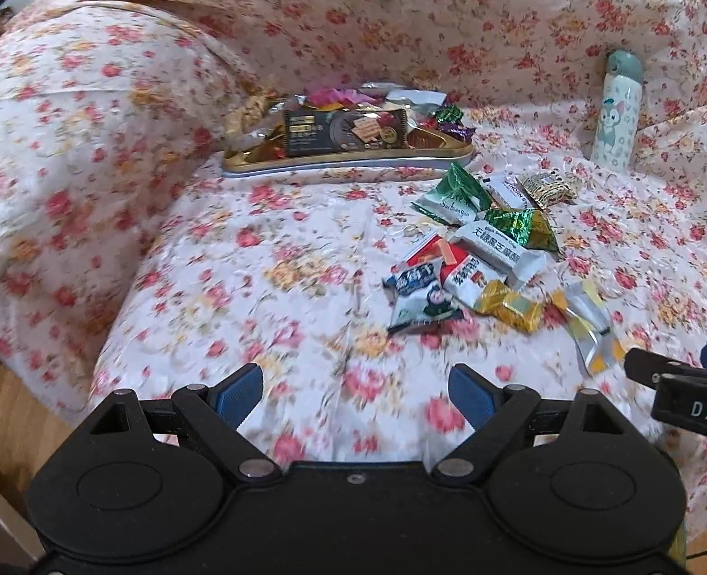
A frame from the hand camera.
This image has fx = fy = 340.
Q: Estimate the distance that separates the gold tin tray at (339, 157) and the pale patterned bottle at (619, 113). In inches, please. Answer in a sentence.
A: The direct distance between the gold tin tray at (339, 157) and the pale patterned bottle at (619, 113) works out to 16.1 inches.
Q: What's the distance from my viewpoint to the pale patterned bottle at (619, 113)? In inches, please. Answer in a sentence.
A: Along the camera's viewing axis, the pale patterned bottle at (619, 113) is 12.5 inches out.
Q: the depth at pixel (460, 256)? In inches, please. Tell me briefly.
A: Pixel (460, 256) is at a depth of 10.9 inches.
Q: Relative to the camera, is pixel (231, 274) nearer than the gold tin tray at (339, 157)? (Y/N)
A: Y.
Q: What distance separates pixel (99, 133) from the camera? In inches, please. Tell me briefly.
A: The camera depth at pixel (99, 133) is 9.5 inches.
